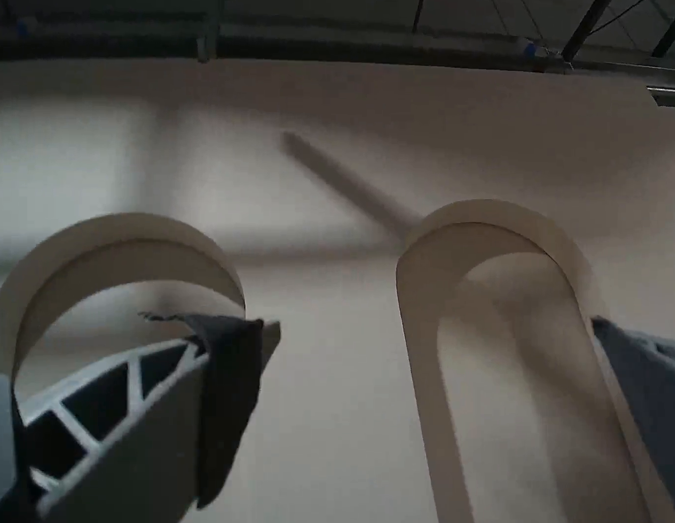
Report the depth value at the spot at (80,0). Measure in meters. About 3.52 m
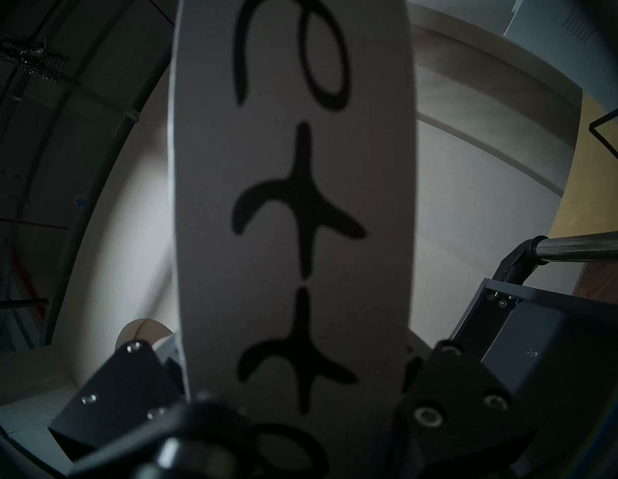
Report the depth value at the spot at (449,103). Measure in meters. About 1.36 m
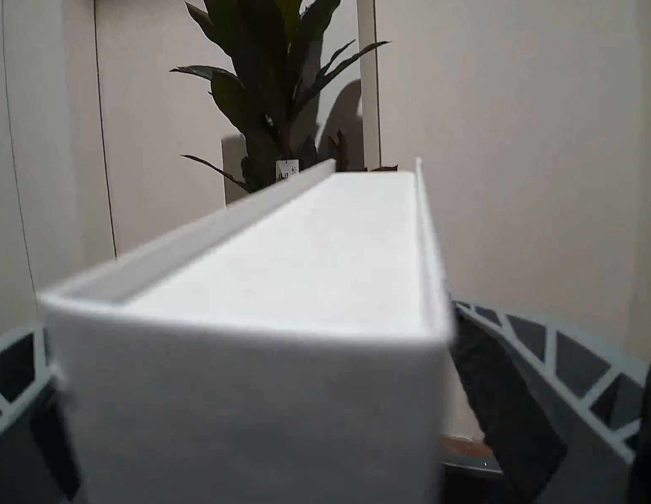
Report the depth value at the spot at (96,15). Measure in meters. About 1.58 m
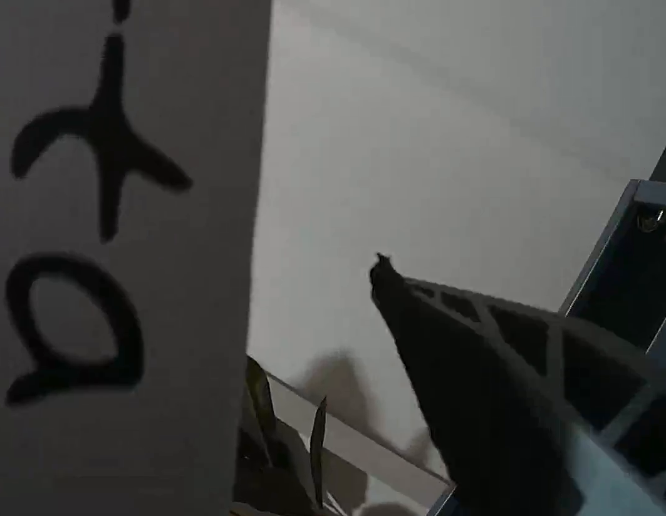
Report the depth value at the spot at (376,181). Measure in meters. About 1.47 m
